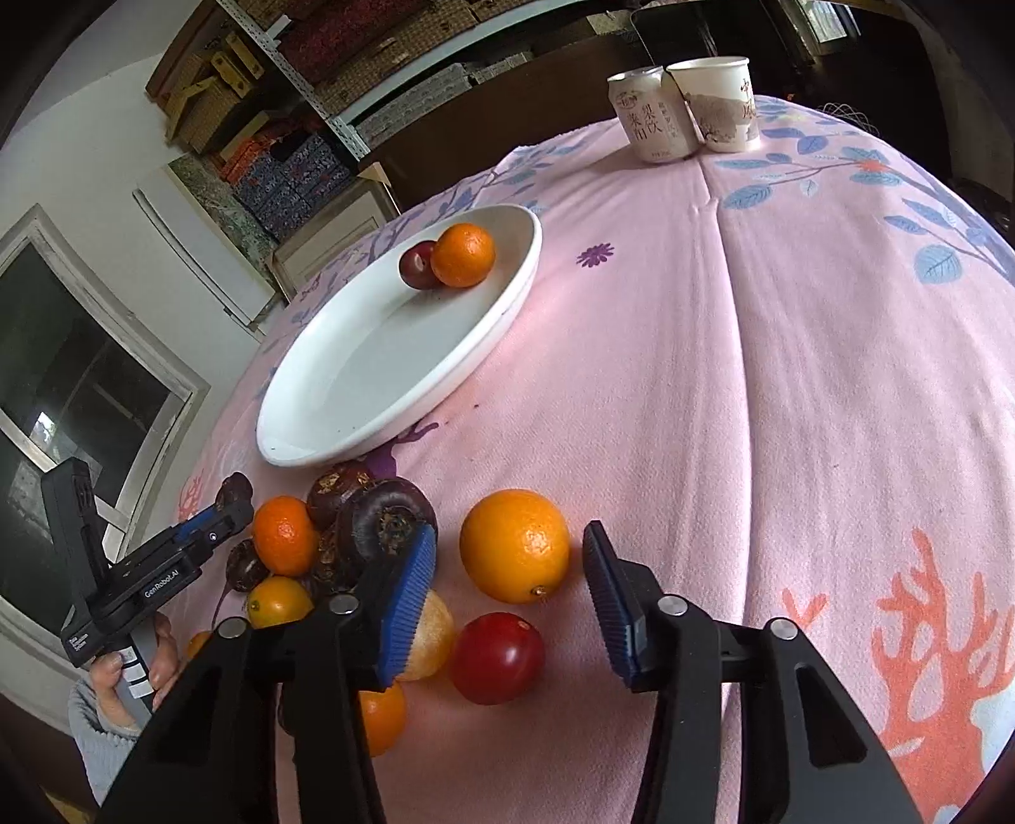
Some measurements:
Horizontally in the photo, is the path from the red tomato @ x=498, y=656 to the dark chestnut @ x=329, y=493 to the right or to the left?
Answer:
left
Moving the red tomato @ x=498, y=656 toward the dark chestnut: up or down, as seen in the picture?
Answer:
up
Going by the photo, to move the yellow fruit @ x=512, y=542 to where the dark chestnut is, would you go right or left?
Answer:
left
